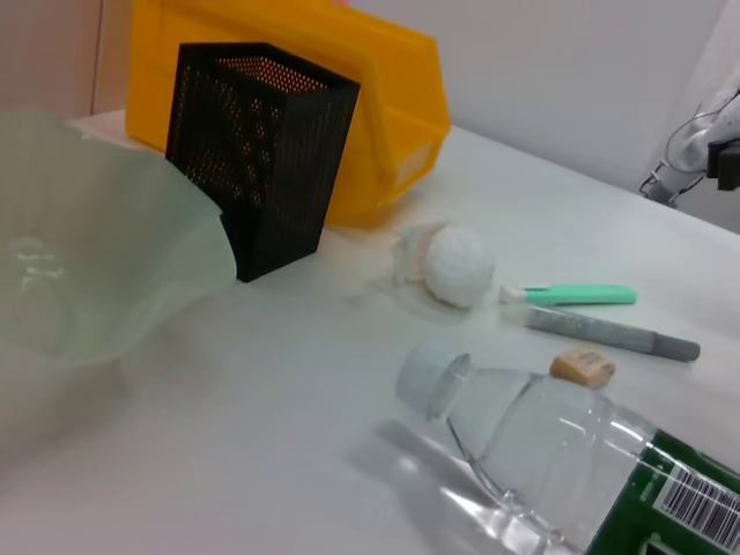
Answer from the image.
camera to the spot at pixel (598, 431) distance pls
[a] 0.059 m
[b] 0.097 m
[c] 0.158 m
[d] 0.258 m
[d]
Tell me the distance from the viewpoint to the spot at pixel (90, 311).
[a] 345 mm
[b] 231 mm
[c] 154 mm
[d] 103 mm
[a]
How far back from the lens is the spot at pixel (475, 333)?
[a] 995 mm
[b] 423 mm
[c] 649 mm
[b]
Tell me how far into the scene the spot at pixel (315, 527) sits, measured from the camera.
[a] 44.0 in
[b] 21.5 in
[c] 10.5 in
[c]
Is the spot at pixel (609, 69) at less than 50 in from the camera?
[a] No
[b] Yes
[b]
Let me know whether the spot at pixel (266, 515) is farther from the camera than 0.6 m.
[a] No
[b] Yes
[a]
